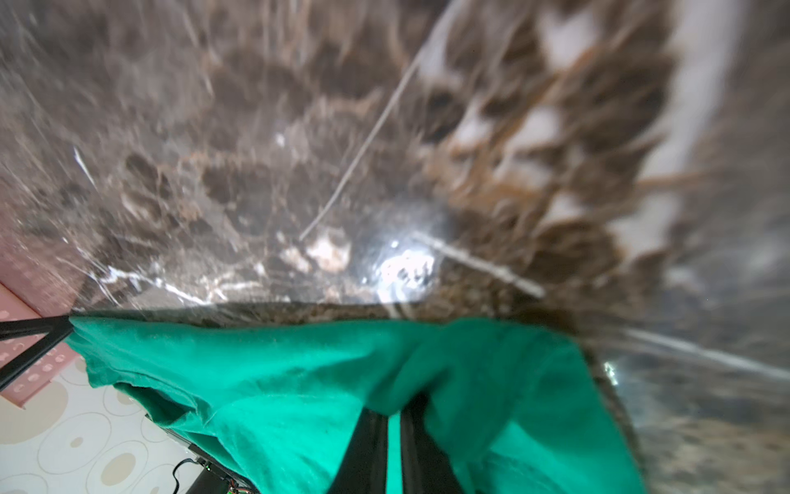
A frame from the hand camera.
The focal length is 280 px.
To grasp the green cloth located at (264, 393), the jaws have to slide left.
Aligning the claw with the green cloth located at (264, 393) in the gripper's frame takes 69 mm to the left and 42 mm down.
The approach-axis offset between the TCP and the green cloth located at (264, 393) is 34 mm.
